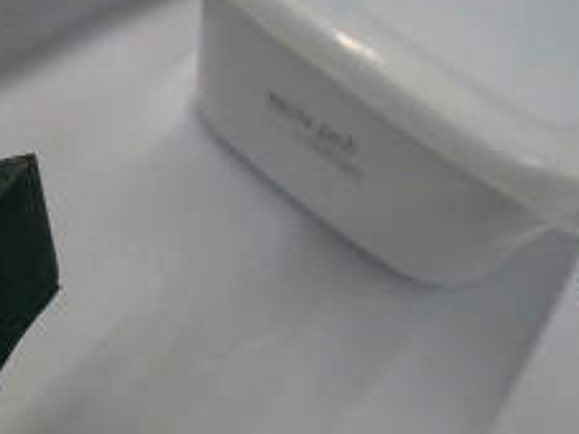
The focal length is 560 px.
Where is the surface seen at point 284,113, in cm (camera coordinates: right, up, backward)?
(-0.1, 2.6, -13.8)

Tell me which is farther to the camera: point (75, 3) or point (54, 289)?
point (75, 3)

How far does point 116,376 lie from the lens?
0.127 m

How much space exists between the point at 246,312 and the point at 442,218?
0.054 m

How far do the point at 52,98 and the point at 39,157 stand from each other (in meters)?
0.022

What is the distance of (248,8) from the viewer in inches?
4.60

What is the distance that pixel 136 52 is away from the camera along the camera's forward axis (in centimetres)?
17.8

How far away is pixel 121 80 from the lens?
17.1 centimetres

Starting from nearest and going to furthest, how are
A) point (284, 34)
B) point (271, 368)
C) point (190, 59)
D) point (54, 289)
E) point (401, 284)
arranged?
1. point (54, 289)
2. point (284, 34)
3. point (271, 368)
4. point (401, 284)
5. point (190, 59)

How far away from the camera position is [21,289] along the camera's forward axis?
0.079 metres

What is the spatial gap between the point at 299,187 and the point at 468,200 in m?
0.050

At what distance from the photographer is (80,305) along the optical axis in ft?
0.437

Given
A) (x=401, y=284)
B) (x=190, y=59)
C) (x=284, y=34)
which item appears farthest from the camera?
(x=190, y=59)

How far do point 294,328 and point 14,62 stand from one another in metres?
0.116

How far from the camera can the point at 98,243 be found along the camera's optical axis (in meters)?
0.142

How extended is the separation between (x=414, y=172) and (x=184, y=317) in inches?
2.57

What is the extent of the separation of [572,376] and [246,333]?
3.56 inches

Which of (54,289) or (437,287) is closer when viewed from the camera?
(54,289)

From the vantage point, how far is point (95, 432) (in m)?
0.120

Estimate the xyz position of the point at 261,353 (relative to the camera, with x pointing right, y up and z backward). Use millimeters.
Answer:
(-7, -33, -137)

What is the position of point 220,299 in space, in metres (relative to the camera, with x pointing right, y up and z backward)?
(-0.018, -0.021, -0.142)

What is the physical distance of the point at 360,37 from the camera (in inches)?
4.31

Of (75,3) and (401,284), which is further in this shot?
(75,3)
